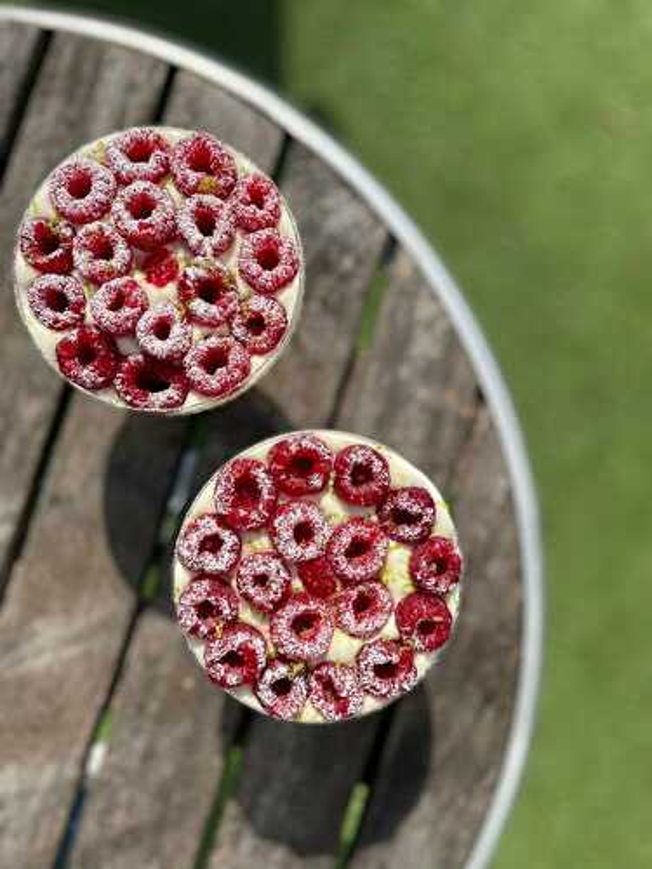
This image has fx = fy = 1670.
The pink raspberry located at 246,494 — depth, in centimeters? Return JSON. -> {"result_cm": 48.5}
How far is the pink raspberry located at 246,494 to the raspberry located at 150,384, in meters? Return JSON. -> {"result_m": 0.043}
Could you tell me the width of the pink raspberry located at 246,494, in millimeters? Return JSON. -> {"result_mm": 18}
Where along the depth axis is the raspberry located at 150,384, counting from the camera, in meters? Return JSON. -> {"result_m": 0.488}
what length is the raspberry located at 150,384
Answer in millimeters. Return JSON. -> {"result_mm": 21}
